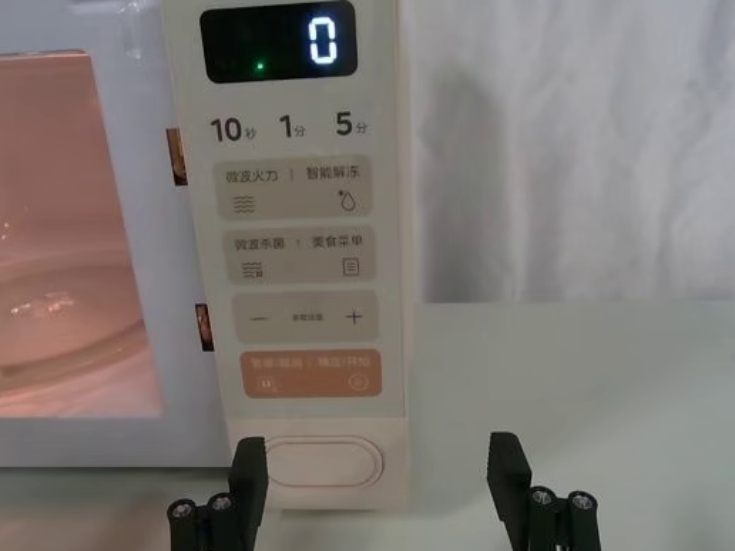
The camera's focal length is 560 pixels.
- Is pixel (453, 10) more remote from the camera than the display?
= yes
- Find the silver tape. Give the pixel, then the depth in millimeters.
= not in view
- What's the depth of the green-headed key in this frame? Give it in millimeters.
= no green-headed key in this image
- Depth to pixel (579, 489), please. Give it in millimeters.
= 292
- Give the pixel coordinates of a button.
= (319, 462)
